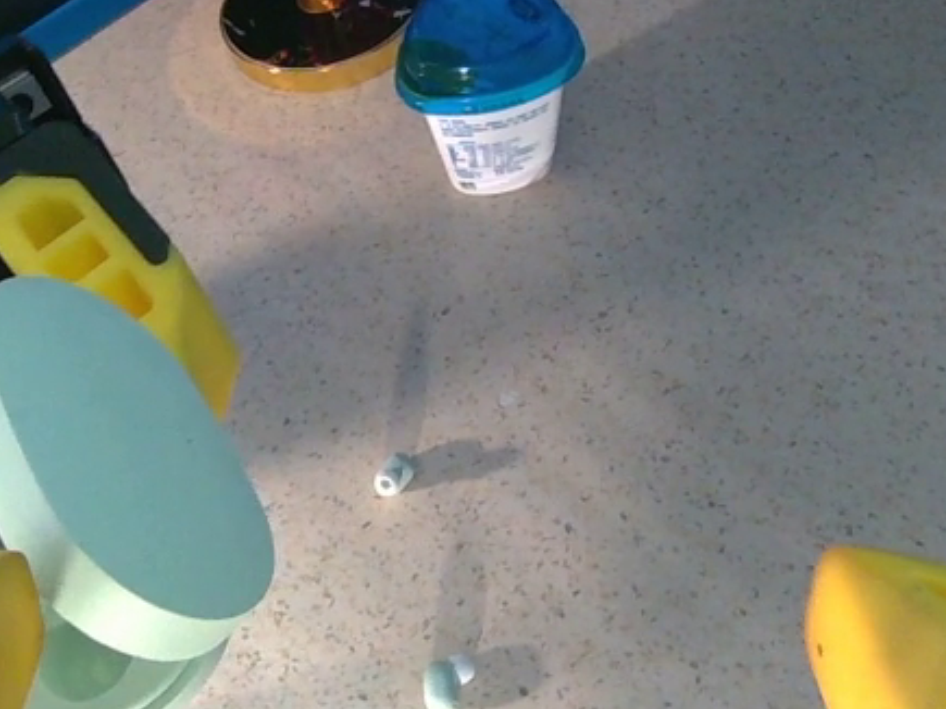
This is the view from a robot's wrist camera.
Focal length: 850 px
How much farther forward along the approach axis is the blue-lidded cup at (488, 61) than the fingertips? Report lengths in millimeters.
373

How far across, left or right, is the blue-lidded cup at (488, 61) from the jaws? Report lengths in millimeters. Use signs: + is right.
38

